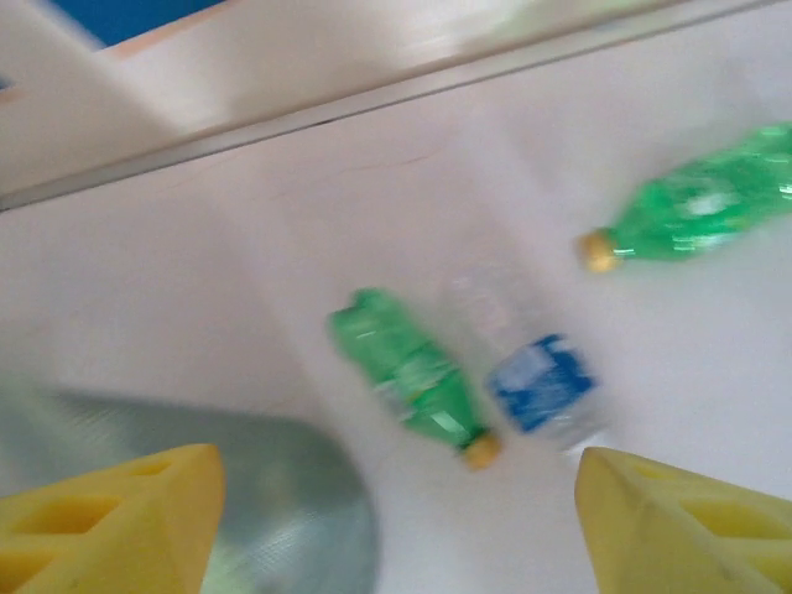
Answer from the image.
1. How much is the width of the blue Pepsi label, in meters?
approximately 0.061 metres
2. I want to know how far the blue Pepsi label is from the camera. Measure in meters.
approximately 0.316 metres
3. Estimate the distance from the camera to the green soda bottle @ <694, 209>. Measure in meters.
approximately 0.311 metres
